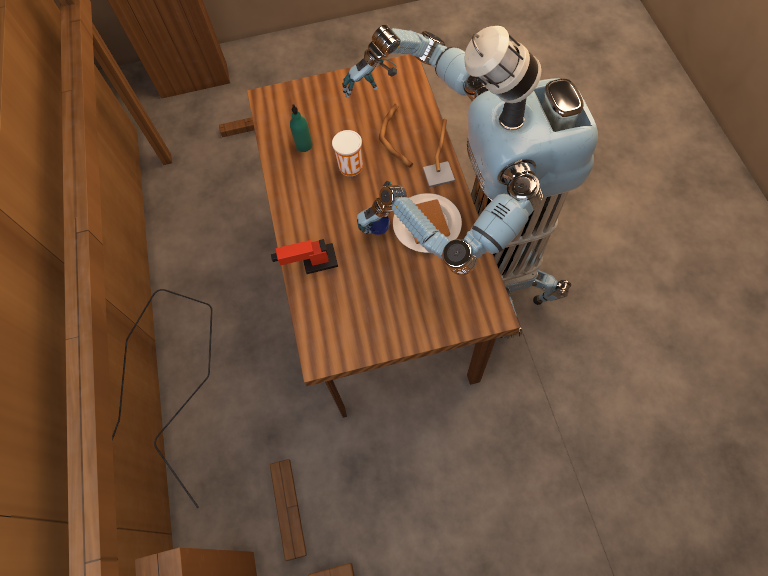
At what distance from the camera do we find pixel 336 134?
2152mm

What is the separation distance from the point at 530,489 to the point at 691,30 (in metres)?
2.665

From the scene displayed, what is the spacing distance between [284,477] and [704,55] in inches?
122.59

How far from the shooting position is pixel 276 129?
7.766ft

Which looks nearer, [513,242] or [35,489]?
[35,489]

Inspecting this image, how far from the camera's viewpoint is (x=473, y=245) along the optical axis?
1764 mm

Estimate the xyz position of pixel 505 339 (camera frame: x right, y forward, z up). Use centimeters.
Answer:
(57.6, 278.7, -24.4)

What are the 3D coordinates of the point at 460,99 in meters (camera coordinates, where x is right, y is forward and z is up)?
(0.445, 3.416, 1.096)

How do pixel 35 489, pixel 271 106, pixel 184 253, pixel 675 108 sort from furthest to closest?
pixel 675 108
pixel 184 253
pixel 271 106
pixel 35 489

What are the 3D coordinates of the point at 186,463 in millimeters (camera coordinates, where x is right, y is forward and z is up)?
(-878, 2614, -781)

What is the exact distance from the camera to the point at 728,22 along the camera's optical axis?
3.000m

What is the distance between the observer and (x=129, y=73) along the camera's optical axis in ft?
11.907

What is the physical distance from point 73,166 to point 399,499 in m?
1.807

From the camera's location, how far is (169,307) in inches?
115.83

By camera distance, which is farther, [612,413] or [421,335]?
[612,413]

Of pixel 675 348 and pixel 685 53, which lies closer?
pixel 675 348

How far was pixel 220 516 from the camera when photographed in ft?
8.247

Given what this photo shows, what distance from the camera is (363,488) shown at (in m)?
2.534

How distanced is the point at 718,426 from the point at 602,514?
2.168ft

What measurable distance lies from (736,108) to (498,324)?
213.5cm

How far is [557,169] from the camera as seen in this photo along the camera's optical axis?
6.053 feet

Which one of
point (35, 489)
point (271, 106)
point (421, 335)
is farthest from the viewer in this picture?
point (271, 106)

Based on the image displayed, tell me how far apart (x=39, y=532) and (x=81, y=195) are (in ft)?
3.431
